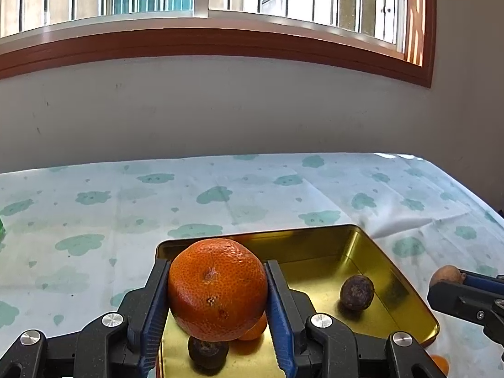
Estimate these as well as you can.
object width the small orange @ (218, 283)	3.8 cm
nearer of the gold tin tray @ (317, 258) and the small orange @ (218, 283)	the small orange
